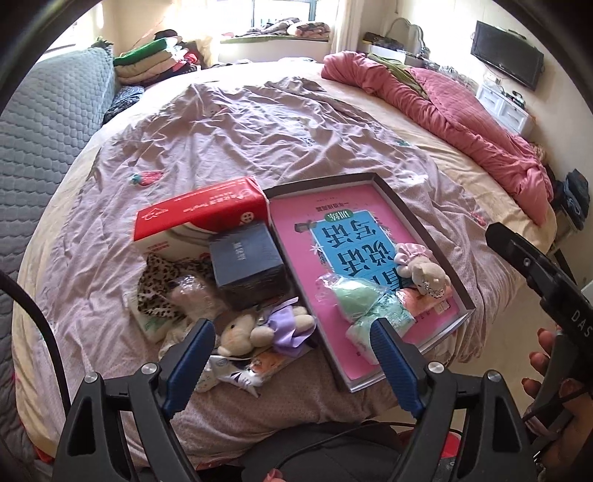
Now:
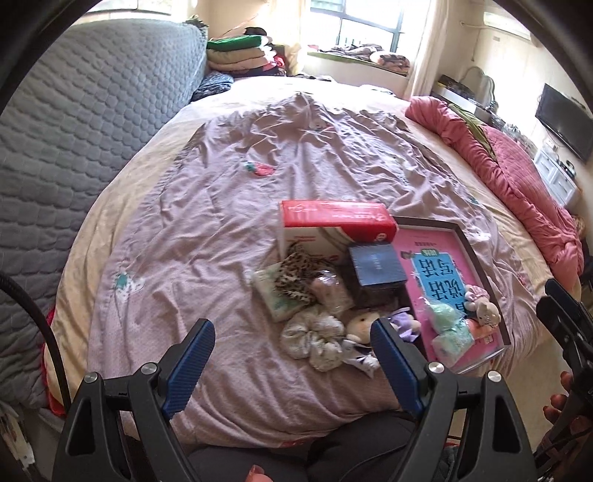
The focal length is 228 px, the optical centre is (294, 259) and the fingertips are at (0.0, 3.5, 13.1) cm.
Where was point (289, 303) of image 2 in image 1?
[157, 322]
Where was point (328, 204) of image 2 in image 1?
[185, 197]
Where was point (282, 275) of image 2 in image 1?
[138, 294]
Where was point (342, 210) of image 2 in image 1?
[197, 200]
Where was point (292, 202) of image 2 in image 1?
[148, 209]
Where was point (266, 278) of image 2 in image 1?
[135, 299]
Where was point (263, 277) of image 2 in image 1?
[133, 298]
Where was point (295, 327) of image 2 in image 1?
[166, 347]
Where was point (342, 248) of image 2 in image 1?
[206, 243]
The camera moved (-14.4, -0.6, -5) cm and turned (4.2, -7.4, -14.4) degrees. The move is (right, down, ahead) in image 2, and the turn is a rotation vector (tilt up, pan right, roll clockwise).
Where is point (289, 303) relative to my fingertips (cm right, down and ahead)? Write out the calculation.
Same point in image 1: (157, 322)
Lens distortion: too large to triangulate
Depth by eye ≈ 29.8 cm
Right of the camera ≈ -0.6 cm
Down from the camera ≈ 5.9 cm
Offset = (right, down, depth) − fingertips = (-0.6, 5.9, 29.8) − (0.0, 3.5, 13.1) = (-0.6, 2.4, 16.7) cm
If I closed now, would that point be between the fingertips? no
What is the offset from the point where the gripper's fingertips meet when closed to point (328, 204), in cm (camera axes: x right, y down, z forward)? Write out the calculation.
Same point in image 1: (185, 197)
Lens distortion: too large to triangulate
Depth by eye ≈ 34.8 cm
Right of the camera ≈ 5.4 cm
Down from the camera ≈ -8.7 cm
Offset = (right, down, depth) − fingertips = (5.4, -8.7, 34.8) − (0.0, 3.5, 13.1) = (5.4, -12.2, 21.7) cm
If I closed now, would that point be between the fingertips? no
